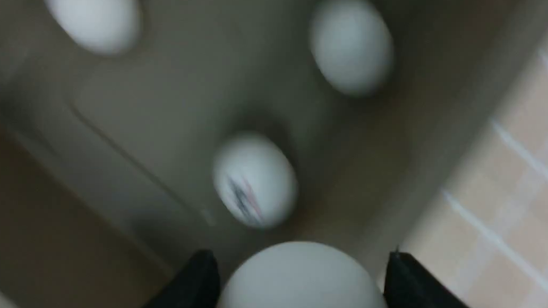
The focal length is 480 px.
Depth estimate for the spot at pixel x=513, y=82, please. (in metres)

It's 0.177 metres away.

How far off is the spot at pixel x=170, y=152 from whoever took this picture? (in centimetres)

About 26.1 centimetres.

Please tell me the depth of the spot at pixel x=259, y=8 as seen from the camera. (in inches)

Around 10.3 inches.

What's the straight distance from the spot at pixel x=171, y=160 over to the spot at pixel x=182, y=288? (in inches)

~6.8 inches

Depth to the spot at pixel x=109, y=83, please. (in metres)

Somewhere near 0.260 metres.

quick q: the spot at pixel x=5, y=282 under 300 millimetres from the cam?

yes

